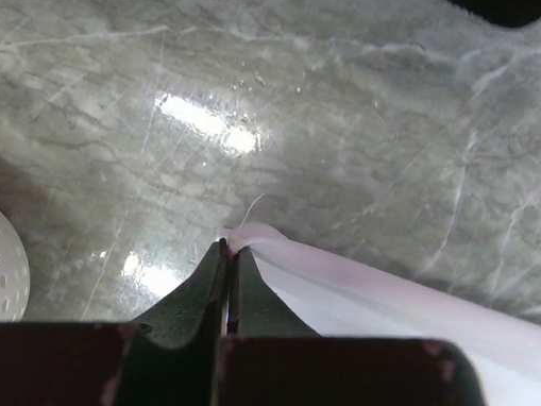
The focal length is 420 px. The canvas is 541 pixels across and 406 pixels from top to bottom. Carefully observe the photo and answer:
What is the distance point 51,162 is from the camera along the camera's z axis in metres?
0.224

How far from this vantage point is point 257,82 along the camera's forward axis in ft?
0.730

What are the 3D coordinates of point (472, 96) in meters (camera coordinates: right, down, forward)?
(0.108, -0.057, 0.226)

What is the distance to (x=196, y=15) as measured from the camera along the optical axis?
0.717ft

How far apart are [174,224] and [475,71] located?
0.181m

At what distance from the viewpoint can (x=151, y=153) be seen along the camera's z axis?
0.736 feet

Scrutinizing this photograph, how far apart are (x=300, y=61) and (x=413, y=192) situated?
0.308ft

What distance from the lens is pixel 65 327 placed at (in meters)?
0.034

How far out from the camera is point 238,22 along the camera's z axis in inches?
8.64

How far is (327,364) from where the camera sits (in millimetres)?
32

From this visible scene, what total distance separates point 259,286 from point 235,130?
0.136 meters

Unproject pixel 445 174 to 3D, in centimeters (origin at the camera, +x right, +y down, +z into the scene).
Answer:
(9.5, -1.5, 23.0)

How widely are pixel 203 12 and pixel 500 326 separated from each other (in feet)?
0.779

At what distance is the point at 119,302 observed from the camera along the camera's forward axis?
0.760ft

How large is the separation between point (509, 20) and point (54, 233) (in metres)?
0.271

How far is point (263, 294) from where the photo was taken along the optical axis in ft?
0.318

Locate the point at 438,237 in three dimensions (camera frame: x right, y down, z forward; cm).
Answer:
(9.2, 1.9, 23.3)

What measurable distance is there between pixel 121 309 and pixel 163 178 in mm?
79
